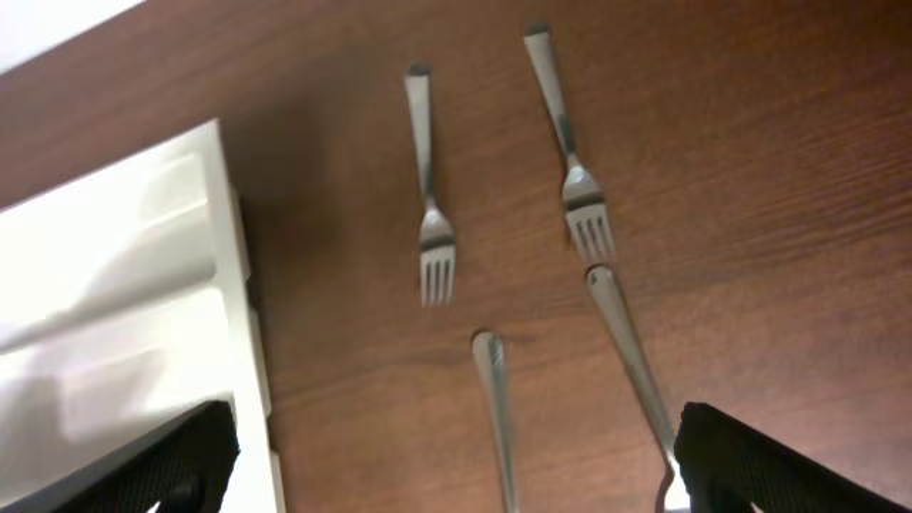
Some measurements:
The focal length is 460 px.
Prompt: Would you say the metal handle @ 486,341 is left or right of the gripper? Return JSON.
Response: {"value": "right"}

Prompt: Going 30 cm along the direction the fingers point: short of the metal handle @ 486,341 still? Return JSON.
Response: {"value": false}

